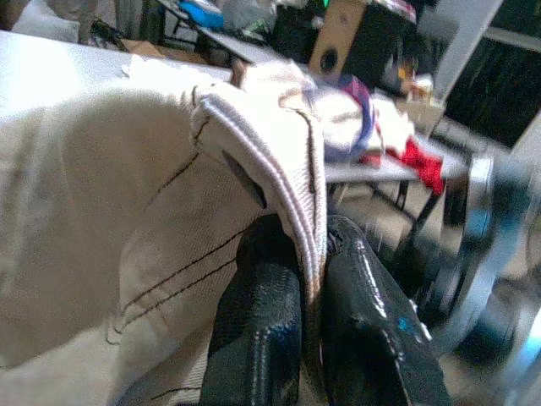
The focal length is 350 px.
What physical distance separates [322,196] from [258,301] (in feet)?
0.081

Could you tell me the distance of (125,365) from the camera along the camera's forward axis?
124 mm

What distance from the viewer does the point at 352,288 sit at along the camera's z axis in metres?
0.061

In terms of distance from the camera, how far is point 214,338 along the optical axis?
6.2 cm

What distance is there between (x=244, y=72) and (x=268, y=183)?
70.9cm

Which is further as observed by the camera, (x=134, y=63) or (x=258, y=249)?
(x=134, y=63)

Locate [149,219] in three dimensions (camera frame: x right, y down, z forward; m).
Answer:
(-0.043, 0.006, 0.119)

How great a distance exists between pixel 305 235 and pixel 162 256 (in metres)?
0.068

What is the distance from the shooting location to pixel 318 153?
0.073 meters

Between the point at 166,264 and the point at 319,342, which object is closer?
the point at 319,342

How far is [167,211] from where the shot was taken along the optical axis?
11.4 centimetres

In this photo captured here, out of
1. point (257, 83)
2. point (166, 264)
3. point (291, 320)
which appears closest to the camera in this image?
point (291, 320)

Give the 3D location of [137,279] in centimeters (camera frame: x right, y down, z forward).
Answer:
(-4.9, 2.8, 12.3)

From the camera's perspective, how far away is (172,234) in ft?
0.375

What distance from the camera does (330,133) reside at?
719 mm

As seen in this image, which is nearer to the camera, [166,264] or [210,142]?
[210,142]

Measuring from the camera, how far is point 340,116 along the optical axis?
2.508 feet

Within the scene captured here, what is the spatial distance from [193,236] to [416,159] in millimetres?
910

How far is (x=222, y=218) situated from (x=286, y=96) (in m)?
0.682

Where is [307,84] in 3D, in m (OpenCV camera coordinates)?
(0.079, -0.268, 0.783)

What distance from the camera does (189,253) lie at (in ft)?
0.366

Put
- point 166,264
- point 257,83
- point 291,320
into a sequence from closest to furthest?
point 291,320
point 166,264
point 257,83

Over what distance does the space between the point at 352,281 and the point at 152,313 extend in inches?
3.26
